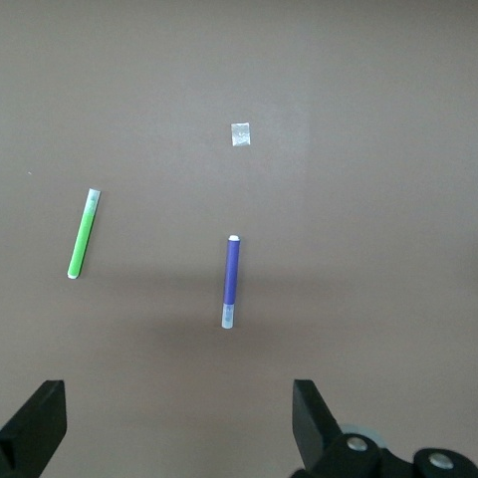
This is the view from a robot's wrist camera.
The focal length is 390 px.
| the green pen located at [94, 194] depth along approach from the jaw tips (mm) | 382 |
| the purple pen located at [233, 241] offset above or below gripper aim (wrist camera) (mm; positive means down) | -32 |
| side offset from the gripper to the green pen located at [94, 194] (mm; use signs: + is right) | -144 |
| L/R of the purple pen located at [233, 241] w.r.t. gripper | right |
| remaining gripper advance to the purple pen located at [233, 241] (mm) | 370 |
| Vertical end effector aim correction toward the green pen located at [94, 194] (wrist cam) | up |
